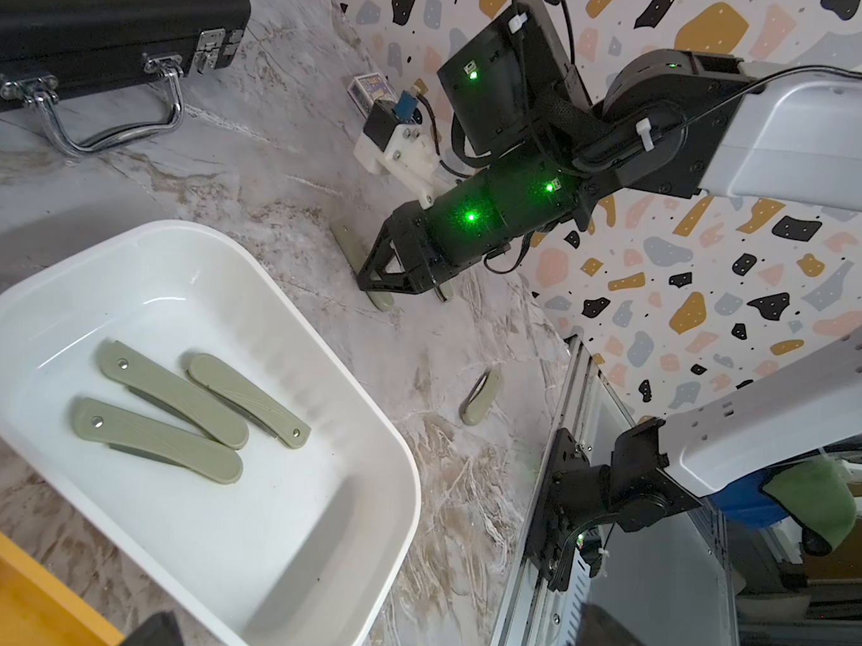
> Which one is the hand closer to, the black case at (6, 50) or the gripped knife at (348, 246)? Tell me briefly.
That's the black case.
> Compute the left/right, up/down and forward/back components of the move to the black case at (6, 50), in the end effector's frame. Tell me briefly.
You'd move 0.203 m left, 0.137 m up and 0.225 m forward.
